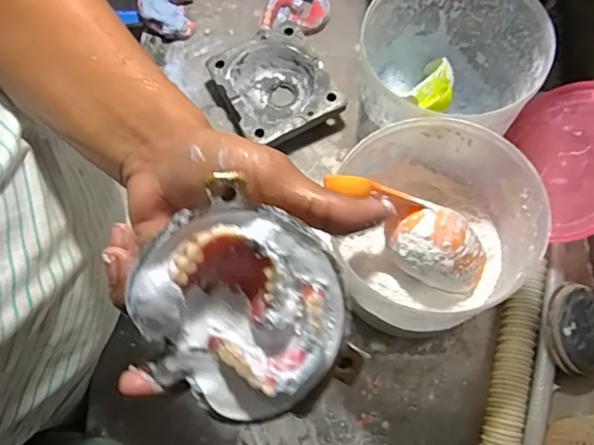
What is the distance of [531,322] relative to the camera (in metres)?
0.466

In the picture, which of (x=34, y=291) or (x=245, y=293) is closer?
(x=245, y=293)

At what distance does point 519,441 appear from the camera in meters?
0.428

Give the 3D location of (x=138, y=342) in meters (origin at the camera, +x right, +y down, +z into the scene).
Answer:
(-0.160, 0.120, 0.506)

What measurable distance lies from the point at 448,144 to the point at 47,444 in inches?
18.11

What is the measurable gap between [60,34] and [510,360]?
43.8 centimetres

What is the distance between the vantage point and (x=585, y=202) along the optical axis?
1.498 feet

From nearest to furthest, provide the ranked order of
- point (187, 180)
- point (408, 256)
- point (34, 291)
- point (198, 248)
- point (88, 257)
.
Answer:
1. point (198, 248)
2. point (187, 180)
3. point (34, 291)
4. point (88, 257)
5. point (408, 256)

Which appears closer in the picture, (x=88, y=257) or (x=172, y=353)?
(x=172, y=353)

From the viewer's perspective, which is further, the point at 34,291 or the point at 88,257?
the point at 88,257

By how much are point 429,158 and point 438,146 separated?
24 mm

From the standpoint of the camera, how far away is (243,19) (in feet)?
2.068

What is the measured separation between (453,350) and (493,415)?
0.070 m

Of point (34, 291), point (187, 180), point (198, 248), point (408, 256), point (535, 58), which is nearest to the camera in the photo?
point (198, 248)

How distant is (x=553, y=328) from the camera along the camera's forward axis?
44.6cm

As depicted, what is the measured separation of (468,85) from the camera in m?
0.566

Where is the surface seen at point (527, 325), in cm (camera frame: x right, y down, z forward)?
(21.3, 9.5, 46.5)

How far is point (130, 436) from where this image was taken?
47.5 cm

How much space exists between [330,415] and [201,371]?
0.269 m

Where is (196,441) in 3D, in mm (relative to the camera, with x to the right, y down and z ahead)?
(-93, 203, 466)

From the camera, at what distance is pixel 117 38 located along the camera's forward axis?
309 mm

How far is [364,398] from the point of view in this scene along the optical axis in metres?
0.478

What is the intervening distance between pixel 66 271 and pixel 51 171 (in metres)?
0.074
